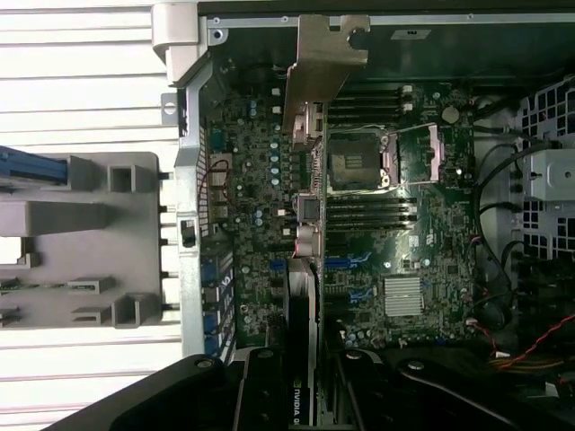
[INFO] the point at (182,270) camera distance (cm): 25.9
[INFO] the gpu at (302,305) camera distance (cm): 13.5
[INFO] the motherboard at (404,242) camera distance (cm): 41.2
